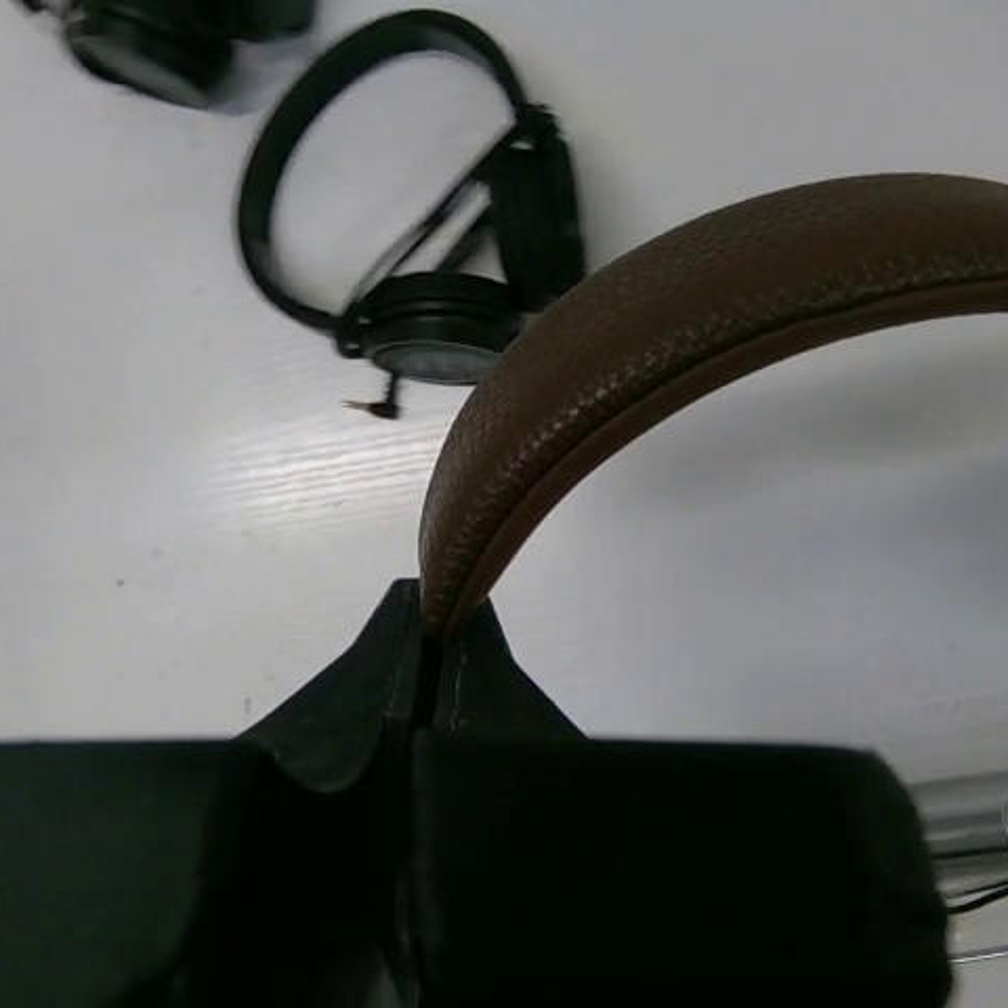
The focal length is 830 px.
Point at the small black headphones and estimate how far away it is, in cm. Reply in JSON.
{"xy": [437, 326], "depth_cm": 33.0}
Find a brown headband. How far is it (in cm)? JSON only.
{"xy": [782, 274], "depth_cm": 9.0}
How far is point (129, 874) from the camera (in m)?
0.031
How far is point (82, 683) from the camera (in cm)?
43.2
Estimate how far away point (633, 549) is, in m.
0.385
